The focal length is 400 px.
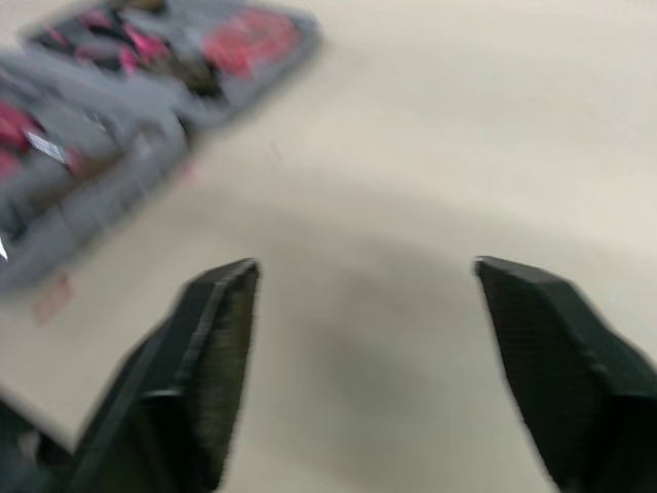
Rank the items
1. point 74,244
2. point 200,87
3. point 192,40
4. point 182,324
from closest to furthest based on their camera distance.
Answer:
point 182,324 → point 74,244 → point 200,87 → point 192,40

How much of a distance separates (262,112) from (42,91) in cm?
15.6

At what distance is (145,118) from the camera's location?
230 millimetres

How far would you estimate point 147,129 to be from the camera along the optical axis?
0.728 ft

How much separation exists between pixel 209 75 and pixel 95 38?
0.12m

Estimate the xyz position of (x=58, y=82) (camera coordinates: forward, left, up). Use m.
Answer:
(0.265, 0.183, 0.110)

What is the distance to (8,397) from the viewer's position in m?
0.15

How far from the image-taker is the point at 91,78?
0.855 feet

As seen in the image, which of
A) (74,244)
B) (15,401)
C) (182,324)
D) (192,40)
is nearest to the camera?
(182,324)

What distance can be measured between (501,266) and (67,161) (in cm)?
22.0

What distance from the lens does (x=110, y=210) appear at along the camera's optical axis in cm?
19.3

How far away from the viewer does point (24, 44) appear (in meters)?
0.29

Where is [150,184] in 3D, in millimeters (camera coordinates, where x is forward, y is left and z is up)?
(205, 93, 32)

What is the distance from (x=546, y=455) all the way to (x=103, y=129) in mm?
259

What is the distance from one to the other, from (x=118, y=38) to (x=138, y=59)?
43 millimetres

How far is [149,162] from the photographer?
20.2 centimetres

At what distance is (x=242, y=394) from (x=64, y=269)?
0.485 feet

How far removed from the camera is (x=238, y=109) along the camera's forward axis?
9.31 inches

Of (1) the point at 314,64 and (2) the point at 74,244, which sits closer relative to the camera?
(2) the point at 74,244

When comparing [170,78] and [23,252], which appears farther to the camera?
[170,78]

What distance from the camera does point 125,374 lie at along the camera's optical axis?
61mm

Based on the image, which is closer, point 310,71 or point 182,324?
point 182,324

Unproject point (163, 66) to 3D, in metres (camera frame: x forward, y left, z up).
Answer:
(0.264, 0.111, 0.120)
